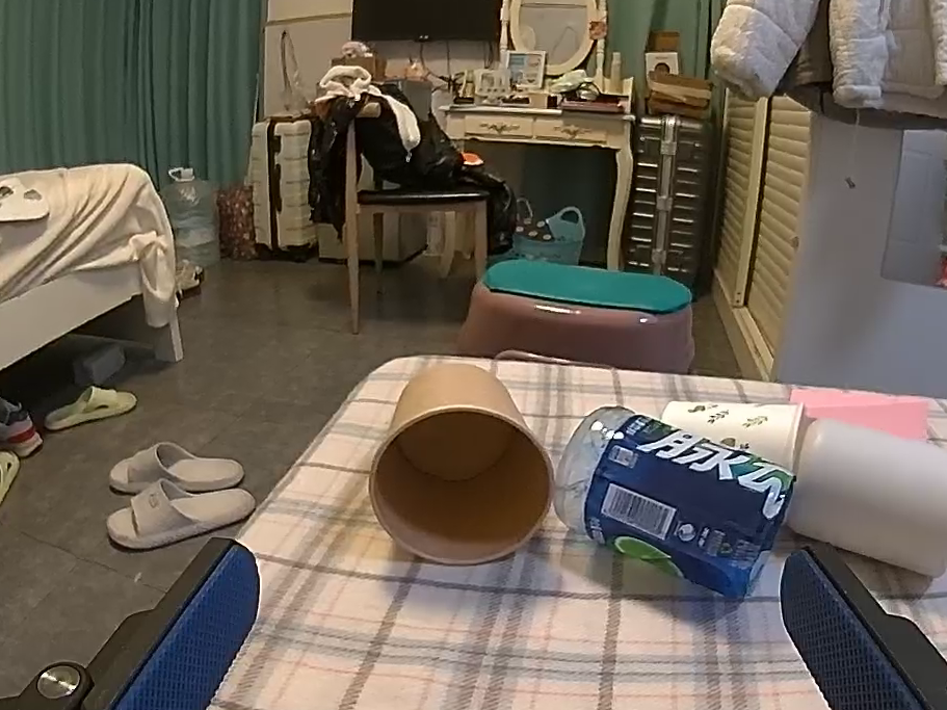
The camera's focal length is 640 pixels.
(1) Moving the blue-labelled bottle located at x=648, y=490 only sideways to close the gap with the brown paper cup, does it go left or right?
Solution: left
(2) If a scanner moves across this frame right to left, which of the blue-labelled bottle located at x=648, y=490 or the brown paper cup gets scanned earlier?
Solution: the blue-labelled bottle
